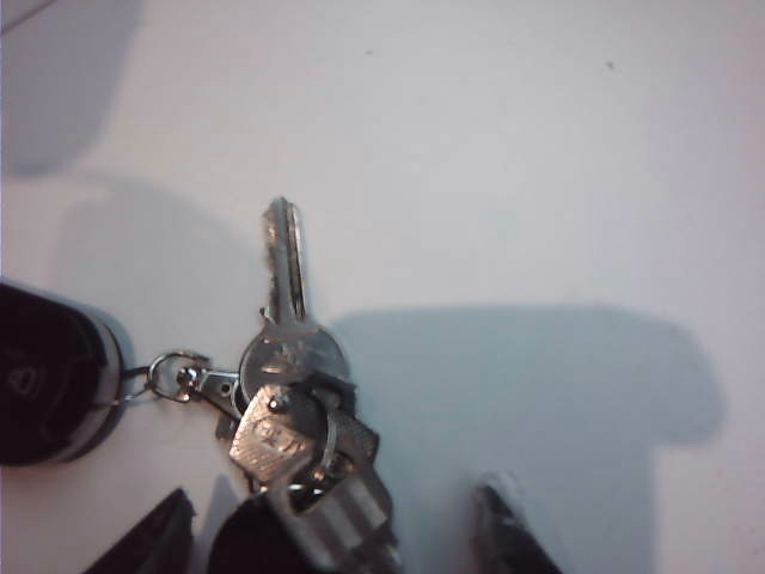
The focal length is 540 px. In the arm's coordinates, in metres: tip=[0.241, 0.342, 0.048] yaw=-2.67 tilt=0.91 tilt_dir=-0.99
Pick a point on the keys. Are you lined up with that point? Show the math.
Keys: at (293, 396)
Where the gripper would land if lowered straight down: (347, 496)
Error right in the image ≈ -0.012 m
Error up in the image ≈ 0.018 m
Image right, in the arm's axes = (cos(yaw), sin(yaw)) = (cos(-2.67), sin(-2.67)) = (-0.891, -0.454)
Image up, in the arm's axes = (-sin(yaw), cos(yaw)) = (0.454, -0.891)
Move = error right × image right + error up × image up = -0.012 × (-0.891, -0.454) + 0.018 × (0.454, -0.891) = (0.019, -0.011) m
Goal = tip + move = (0.241, 0.342) + (0.019, -0.011) = (0.260, 0.331) m
Length of the move = √(0.019² + (-0.011)²) = 0.022 m
Lined up (within 0.02 m)? 0.022 ≥ 0.02, so no
